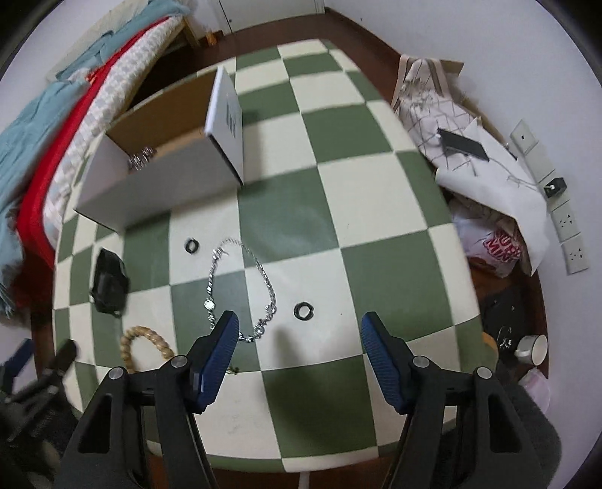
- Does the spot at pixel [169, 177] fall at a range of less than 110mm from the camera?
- Nope.
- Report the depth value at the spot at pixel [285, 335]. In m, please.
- 0.158m.
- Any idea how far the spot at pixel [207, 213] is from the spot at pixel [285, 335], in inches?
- 4.9in.
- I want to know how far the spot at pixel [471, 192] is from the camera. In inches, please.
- 15.1in.
